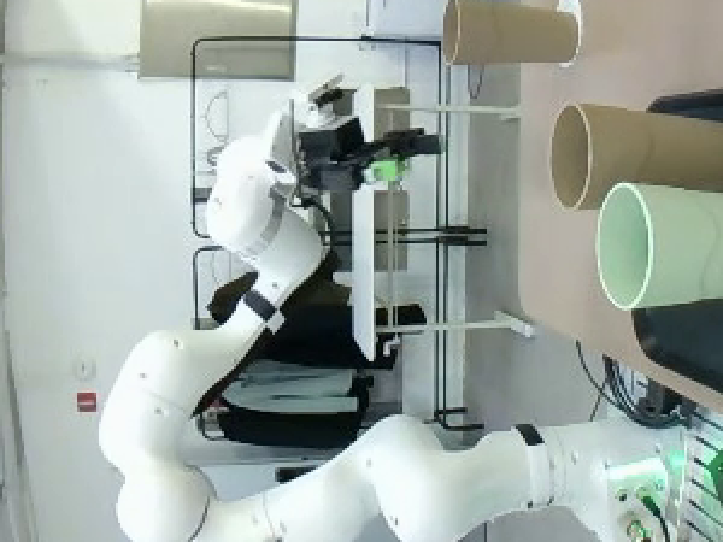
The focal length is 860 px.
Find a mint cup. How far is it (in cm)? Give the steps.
Position in the image: (673, 244)
Edge pixels: (713, 193), (713, 297)
Size in pixels = 297 - 193 = 104 px
Physical size: about 7.2 cm
Distance = focal length * physical size / size in pixels = 860 * 7.2 / 104 = 59.5 cm
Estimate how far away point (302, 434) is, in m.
4.110
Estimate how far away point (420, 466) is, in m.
1.042
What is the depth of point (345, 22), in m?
4.264
